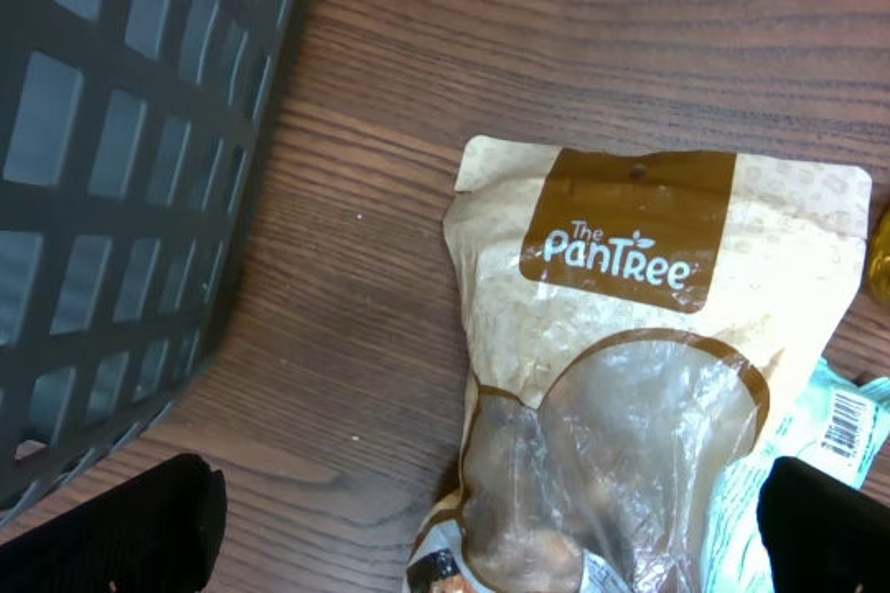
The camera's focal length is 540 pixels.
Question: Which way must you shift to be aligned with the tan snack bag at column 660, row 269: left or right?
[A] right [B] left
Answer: A

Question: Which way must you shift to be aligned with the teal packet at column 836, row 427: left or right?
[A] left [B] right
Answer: B

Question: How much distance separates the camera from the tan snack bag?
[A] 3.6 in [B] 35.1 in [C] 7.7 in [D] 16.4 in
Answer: C

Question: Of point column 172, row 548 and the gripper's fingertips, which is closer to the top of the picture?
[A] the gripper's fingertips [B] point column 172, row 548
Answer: A

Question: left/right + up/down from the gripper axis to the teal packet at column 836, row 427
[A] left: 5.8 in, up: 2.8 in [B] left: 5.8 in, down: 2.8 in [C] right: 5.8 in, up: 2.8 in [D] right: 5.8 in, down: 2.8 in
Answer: D

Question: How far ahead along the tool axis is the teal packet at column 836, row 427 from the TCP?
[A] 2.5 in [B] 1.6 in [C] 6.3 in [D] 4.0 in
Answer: D

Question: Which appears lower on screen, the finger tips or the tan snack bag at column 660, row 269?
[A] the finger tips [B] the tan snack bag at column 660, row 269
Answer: A

